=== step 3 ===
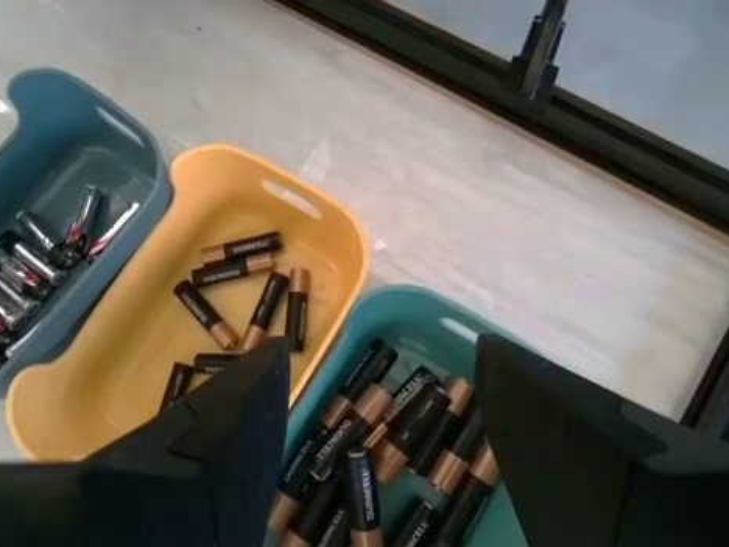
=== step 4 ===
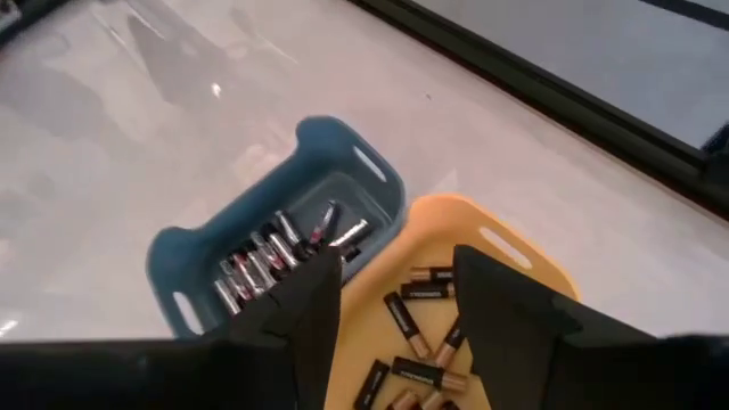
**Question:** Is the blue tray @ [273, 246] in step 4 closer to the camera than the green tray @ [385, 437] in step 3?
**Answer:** Nope.

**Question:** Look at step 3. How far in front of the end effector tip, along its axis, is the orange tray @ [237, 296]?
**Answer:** 15.0 cm.

